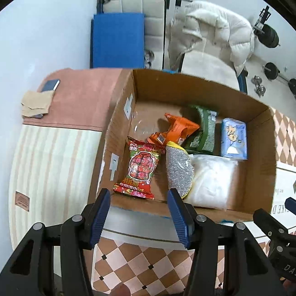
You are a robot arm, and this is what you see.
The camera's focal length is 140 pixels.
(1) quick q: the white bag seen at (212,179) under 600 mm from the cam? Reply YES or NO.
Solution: YES
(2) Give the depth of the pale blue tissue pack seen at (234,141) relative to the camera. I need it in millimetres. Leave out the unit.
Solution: 280
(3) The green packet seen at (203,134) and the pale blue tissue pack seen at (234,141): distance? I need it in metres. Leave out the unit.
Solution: 0.088
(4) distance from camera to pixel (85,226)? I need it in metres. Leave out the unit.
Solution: 0.067
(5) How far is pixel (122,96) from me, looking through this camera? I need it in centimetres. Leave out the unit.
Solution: 23.2
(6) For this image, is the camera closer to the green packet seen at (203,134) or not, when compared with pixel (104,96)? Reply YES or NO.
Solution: YES
